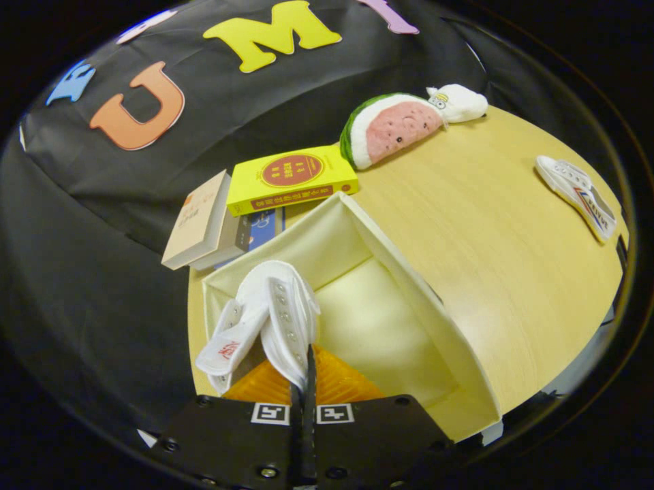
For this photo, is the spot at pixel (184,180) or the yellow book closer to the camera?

yellow book

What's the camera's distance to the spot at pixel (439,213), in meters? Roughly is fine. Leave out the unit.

0.33

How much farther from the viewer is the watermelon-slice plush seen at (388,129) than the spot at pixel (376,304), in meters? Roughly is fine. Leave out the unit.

0.10

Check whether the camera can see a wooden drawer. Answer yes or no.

no

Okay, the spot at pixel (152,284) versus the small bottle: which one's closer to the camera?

not in the image

